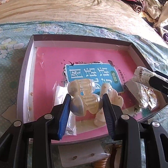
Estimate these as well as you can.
**Give me the range from the camera to point (x=76, y=79). A rough figure will do.**
21 cm

**Is it the pink book at pixel (x=86, y=58) or the earring card at pixel (x=81, y=155) that's farther from the camera?**
the pink book

**Find which of point (x=110, y=104) and the bag at pixel (x=144, y=82) lies farther from the camera.**
the bag at pixel (x=144, y=82)

